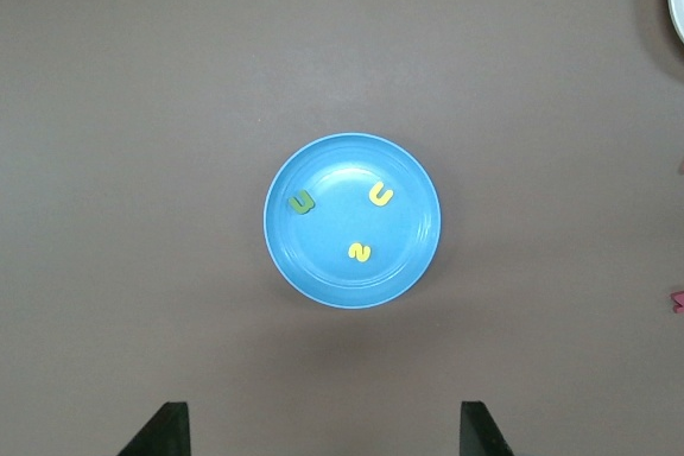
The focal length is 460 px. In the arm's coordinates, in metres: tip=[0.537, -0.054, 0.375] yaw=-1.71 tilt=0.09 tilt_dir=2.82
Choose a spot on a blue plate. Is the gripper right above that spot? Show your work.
Blue plate: at (353, 245)
Where the gripper would land: (351, 234)
Gap right in the image ≈ 0.002 m
Gap up in the image ≈ -0.012 m
Image right, in the arm's axes = (cos(yaw), sin(yaw)) = (cos(-1.71), sin(-1.71)) = (-0.139, -0.990)
Image up, in the arm's axes = (-sin(yaw), cos(yaw)) = (0.990, -0.139)
Move = gap right · image right + gap up · image up = 0.002 · (-0.139, -0.990) + (-0.012) · (0.990, -0.139) = (-0.012, 0.000) m
Target = tip + move = (0.537, -0.054) + (-0.012, 0.000) = (0.525, -0.054) m
Distance to move = √((-0.012)² + 0.000²) = 0.012 m
Lined up (within 0.02 m)? 0.012 < 0.02, so yes
